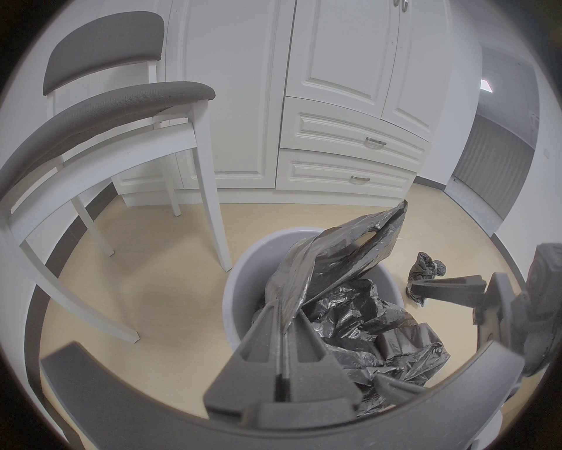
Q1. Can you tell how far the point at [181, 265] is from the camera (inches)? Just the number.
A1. 16.4

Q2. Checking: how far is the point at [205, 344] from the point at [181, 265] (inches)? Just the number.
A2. 9.8

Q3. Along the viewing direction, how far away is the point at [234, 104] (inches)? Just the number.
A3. 16.0

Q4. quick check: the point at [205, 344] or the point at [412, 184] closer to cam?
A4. point at [205, 344]

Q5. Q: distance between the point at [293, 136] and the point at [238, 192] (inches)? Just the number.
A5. 12.8

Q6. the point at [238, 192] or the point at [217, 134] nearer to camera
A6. point at [217, 134]

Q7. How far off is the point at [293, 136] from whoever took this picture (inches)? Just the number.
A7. 19.7

